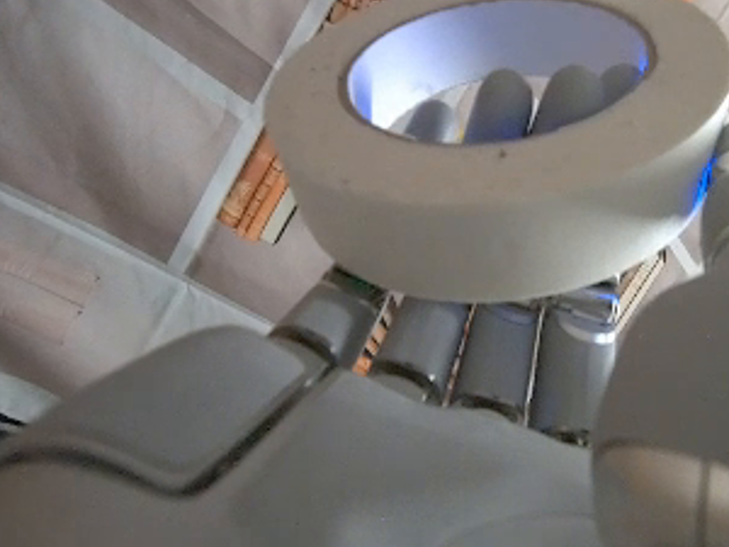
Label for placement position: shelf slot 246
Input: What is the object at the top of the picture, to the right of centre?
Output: It is a roll of off-white tape.
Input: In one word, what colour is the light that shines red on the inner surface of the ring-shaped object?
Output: Blue
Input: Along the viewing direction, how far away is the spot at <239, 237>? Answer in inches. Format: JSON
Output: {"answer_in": 25.0}
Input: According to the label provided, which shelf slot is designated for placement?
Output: The designated shelf slot is 246.
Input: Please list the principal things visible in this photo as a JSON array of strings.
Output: ["roll of tape", "grey robotic hand", "pale sheet with a printed pattern"]
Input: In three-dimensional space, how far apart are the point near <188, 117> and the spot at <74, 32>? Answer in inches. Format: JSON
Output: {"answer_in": 4.1}
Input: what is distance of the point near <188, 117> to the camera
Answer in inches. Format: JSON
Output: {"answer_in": 23.5}
